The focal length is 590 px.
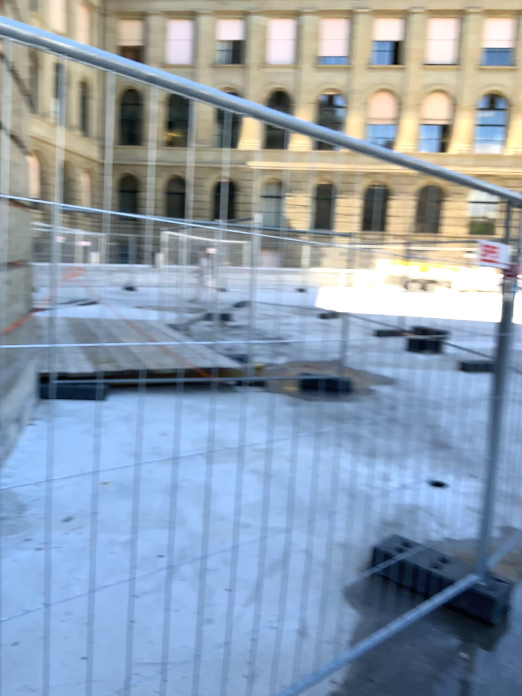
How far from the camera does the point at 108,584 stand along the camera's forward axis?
2.82 metres

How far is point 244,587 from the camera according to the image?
2877 mm

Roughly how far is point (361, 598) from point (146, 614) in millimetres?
1042

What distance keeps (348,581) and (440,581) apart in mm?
463

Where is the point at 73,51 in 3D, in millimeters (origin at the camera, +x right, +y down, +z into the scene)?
(-371, -578, 1151)

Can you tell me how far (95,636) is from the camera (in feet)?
8.09

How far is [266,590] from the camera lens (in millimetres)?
2871

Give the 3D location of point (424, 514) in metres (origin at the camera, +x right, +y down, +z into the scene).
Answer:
(1.04, 1.08, 3.77)

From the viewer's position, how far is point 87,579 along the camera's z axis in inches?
113

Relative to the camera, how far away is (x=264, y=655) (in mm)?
2439

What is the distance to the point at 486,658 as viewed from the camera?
251 centimetres

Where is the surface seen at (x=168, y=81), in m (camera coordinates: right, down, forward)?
(-0.21, -0.60, 1.34)

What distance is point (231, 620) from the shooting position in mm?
2633

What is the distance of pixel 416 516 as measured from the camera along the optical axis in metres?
3.73
